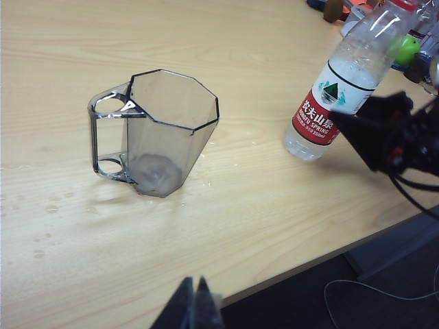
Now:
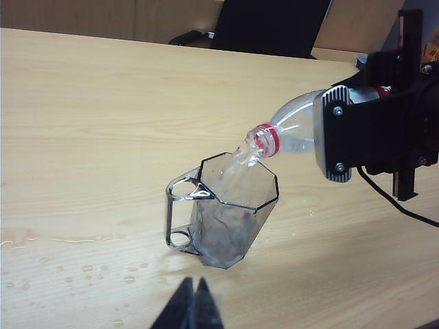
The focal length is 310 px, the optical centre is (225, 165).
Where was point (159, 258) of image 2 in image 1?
[86, 187]
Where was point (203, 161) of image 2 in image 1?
[133, 76]
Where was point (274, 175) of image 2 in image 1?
[215, 97]
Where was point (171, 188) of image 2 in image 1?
[93, 104]
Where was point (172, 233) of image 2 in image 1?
[100, 159]
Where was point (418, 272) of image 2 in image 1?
[348, 198]
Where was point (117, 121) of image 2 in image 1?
[33, 36]
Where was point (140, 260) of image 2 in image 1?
[64, 189]
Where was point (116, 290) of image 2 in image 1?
[35, 221]
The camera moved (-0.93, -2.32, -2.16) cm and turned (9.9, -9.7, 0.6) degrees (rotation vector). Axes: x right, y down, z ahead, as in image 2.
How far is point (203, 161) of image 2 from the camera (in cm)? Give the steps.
Same point in image 1: (133, 76)
Lens distortion: small
Corrected for the turn = (133, 76) rotated by (-9.9, 9.7, -0.6) degrees = (189, 135)
Disparity in y = 135 - 161 = -26 px
Pixels from centre = 135 - 165 = -30 px
Depth = (focal length × move down - pixels from centre × move ahead) / disparity = (310 × (-2.32) - (-30) × (-2.16)) / (-26) = (-719.2 - 64.8) / (-26) = -784 / (-26) = 30.2 cm
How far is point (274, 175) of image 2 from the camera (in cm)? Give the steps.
Same point in image 1: (215, 97)
Lens distortion: small
Corrected for the turn = (215, 97) rotated by (-9.9, 9.7, -0.6) degrees = (267, 151)
Disparity in y = 151 - 175 = -24 px
Pixels from centre = 151 - 165 = -14 px
Depth = (focal length × move down - pixels from centre × move ahead) / disparity = (310 × (-2.32) - (-14) × (-2.16)) / (-24) = (-719.2 - 30.24) / (-24) = -749.44 / (-24) = 31.2 cm
